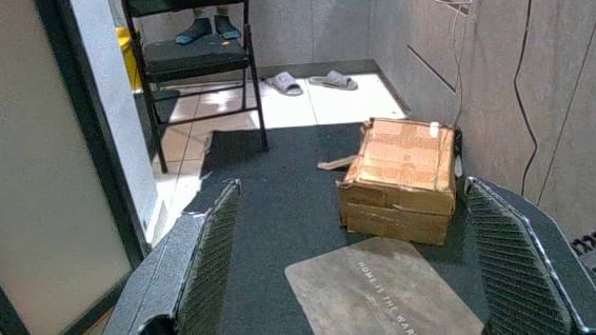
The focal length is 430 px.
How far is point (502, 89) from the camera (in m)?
1.01
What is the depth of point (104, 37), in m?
0.93
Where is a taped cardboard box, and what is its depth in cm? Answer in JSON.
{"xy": [397, 188], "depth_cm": 105.9}
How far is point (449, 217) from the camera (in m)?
1.05
